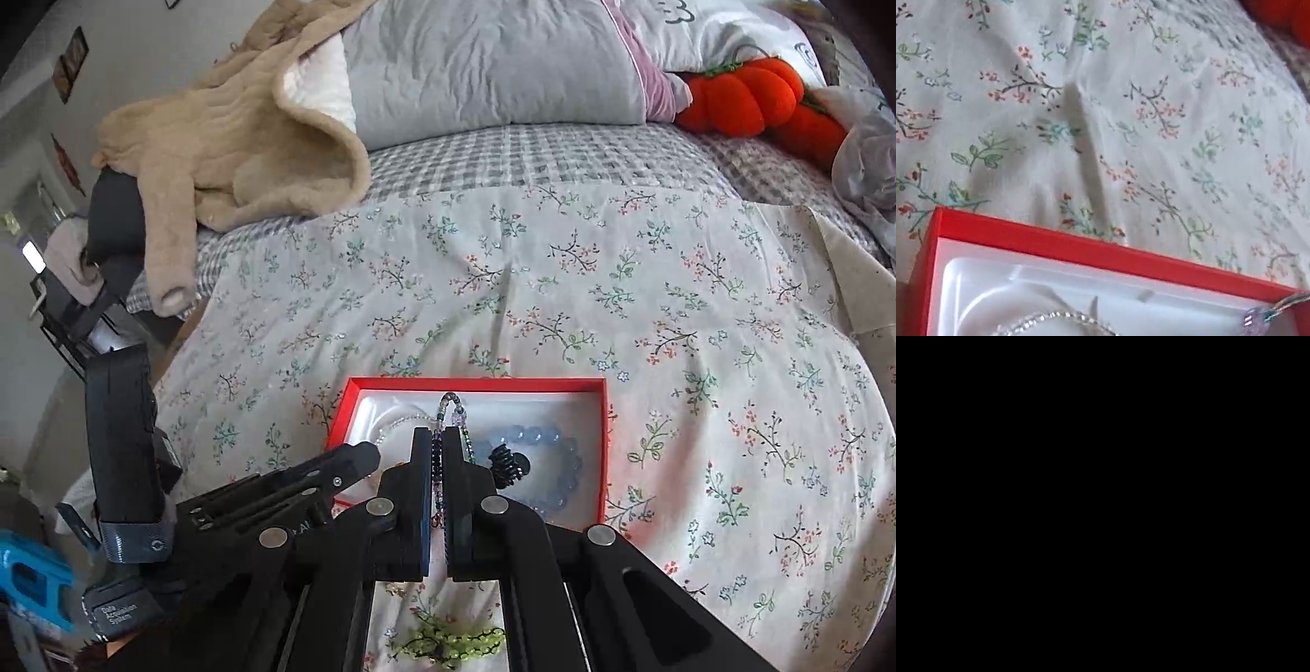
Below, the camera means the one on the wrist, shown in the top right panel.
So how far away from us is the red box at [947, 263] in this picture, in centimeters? 14.8 cm
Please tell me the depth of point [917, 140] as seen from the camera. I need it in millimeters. 226 mm
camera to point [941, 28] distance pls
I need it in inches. 12.0 in
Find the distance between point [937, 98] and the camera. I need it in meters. 0.264 m
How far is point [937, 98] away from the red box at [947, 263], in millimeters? 147 mm
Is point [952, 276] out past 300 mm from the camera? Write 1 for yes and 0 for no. 0
